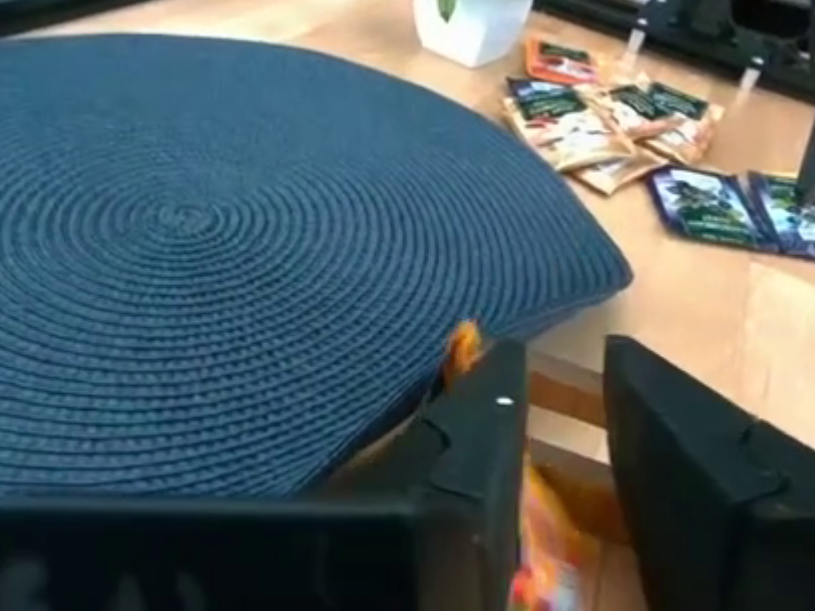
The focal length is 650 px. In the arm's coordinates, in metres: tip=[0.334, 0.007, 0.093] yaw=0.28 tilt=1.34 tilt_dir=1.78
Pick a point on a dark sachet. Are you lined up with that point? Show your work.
Dark sachet: pixel (697, 197)
Spot straight below the gripper: below the image
Offset right in the image ≈ 0.137 m
Offset up in the image ≈ 0.255 m
Image right, in the arm's axes = (cos(yaw), sin(yaw)) = (cos(0.28), sin(0.28)) = (0.961, 0.276)
Image up, in the arm's axes = (-sin(yaw), cos(yaw)) = (-0.276, 0.961)
Move = offset right × image right + offset up × image up = 0.137 × (0.961, 0.276) + 0.255 × (-0.276, 0.961) = (0.061, 0.283) m
Target = tip + move = (0.334, 0.007) + (0.061, 0.283) = (0.395, 0.290) m
Distance to move = √(0.061² + 0.283²) = 0.289 m
Lined up (within 0.02 m)? 0.289 ≥ 0.02, so no
